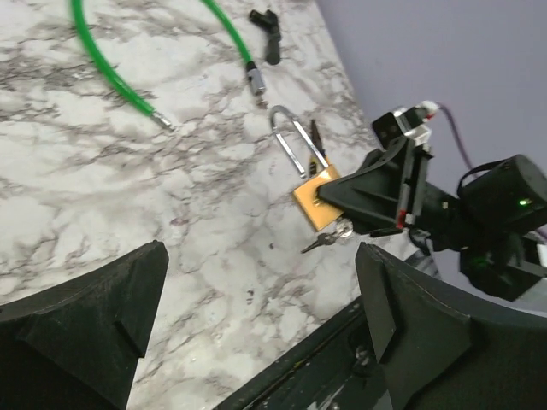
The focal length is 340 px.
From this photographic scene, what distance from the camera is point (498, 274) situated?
35.4cm

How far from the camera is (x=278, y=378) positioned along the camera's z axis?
0.428m

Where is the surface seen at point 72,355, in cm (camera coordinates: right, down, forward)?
(-5.0, 3.6, 8.2)

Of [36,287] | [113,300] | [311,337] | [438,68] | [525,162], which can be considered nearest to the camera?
[113,300]

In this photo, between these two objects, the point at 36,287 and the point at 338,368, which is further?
the point at 338,368

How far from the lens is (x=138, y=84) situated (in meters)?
0.424

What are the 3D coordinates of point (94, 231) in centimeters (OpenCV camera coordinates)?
(-18.4, 2.3, 33.7)

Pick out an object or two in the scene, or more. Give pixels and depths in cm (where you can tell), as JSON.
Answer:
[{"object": "key", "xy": [327, 238]}, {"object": "padlock", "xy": [314, 202], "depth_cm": 31.3}]

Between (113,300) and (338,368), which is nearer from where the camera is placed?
(113,300)

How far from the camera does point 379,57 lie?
80.6 cm

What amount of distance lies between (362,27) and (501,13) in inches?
11.58

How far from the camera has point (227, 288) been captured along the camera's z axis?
1.380 feet

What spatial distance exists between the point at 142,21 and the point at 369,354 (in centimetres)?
61.1

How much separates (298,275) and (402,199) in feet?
0.767

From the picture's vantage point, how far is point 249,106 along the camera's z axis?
55.5 cm

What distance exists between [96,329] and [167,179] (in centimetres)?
33.7

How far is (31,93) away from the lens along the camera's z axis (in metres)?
0.336

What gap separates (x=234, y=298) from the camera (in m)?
0.423
